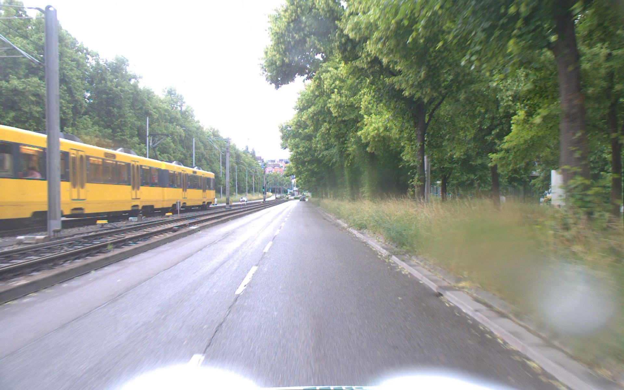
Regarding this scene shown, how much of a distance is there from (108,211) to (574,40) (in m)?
23.4

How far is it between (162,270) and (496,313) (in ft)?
21.5

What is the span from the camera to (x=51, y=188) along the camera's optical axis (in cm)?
1758

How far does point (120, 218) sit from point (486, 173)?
25059 millimetres

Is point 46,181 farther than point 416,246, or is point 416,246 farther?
point 46,181

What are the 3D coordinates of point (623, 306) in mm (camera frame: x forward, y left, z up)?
(4056, -2368, -843)

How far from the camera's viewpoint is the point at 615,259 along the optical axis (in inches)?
203

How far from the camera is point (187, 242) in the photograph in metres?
16.2

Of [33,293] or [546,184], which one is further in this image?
[546,184]

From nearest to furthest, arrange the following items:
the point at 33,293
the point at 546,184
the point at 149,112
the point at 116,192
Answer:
1. the point at 33,293
2. the point at 116,192
3. the point at 546,184
4. the point at 149,112

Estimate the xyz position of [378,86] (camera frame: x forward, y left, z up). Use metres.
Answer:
(19.17, -2.24, 3.68)

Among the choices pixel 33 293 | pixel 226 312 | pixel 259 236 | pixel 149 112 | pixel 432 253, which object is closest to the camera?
pixel 226 312

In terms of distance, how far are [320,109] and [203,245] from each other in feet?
44.7

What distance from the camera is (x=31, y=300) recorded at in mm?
7348

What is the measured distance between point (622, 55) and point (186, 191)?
33061 millimetres

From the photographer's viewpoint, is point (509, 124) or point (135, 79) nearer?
point (509, 124)

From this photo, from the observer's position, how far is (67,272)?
29.4 ft

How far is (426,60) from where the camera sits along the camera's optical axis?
1147 centimetres

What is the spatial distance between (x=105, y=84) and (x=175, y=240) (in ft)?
159

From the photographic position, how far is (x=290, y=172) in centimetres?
7564

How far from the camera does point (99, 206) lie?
24784 millimetres

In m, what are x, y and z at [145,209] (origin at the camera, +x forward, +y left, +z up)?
(31.93, 10.44, -1.05)

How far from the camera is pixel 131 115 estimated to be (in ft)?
200
